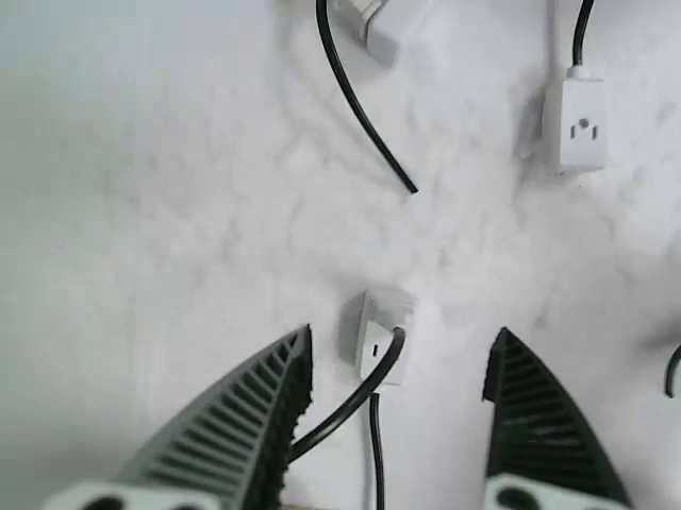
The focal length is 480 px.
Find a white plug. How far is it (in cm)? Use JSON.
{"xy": [576, 108], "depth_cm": 23.3}
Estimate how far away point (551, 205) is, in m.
0.26
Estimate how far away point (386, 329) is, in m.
0.26
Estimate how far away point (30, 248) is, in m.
0.25
